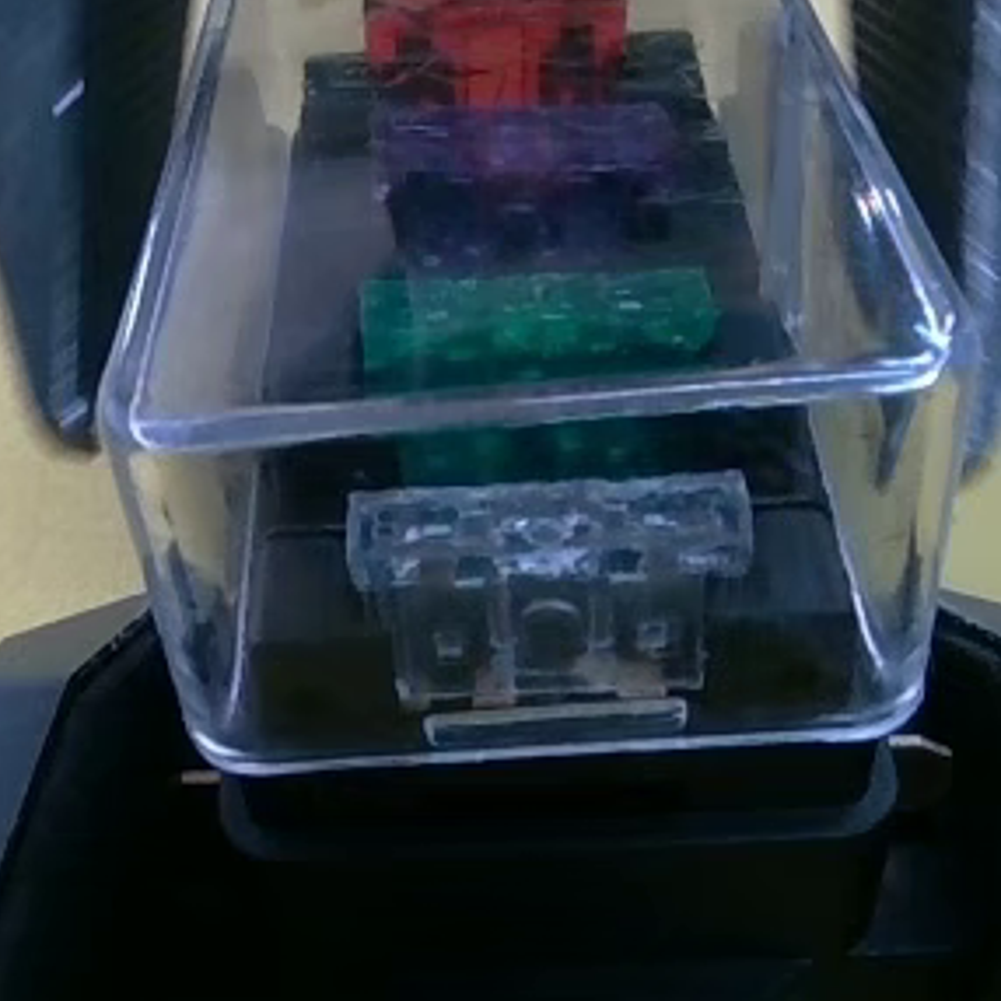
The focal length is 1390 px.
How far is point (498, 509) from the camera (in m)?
0.068
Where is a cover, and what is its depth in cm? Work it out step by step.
Pixel: (530, 320)
Endpoints: (122, 328), (951, 283)
Apparent size = √((951 - 122)² + (328 - 283)²) = 830 px
Real size ≈ 4.1 cm
Distance = focal length × real size / apparent size = 1390 × 4.1 / 830 = 6.9 cm
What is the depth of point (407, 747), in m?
0.072
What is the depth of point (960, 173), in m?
0.080
